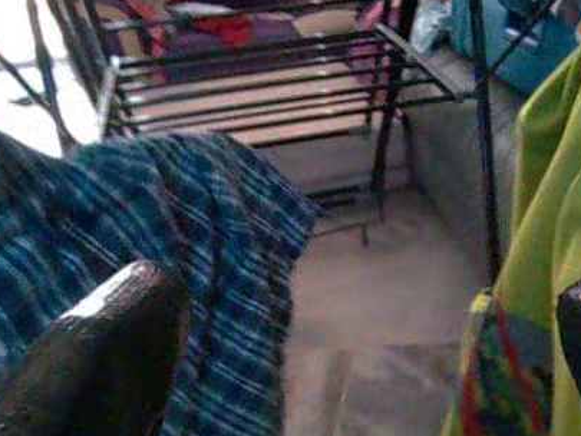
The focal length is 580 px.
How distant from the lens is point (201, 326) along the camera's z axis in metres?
0.295

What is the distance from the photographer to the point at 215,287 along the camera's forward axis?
0.302 meters

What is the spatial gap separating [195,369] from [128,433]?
0.719ft

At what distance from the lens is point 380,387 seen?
996mm

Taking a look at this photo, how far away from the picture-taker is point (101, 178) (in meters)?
0.291

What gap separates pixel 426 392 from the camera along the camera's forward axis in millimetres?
976

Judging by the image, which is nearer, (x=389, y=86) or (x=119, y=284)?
(x=119, y=284)

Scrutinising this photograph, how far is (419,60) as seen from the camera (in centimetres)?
88.0

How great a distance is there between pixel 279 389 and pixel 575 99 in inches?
8.50

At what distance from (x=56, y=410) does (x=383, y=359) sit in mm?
1040

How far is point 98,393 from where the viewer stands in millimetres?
69

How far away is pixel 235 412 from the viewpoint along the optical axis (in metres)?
0.291

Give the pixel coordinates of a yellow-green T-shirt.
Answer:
[568,280]

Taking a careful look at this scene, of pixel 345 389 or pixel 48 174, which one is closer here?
pixel 48 174

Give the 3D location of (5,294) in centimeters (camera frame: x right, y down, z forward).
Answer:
(-12.2, 3.3, 25.3)

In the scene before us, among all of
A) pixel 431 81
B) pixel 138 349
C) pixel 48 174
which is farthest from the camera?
pixel 431 81

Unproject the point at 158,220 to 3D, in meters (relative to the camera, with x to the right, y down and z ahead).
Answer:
(-0.065, 0.001, 0.291)
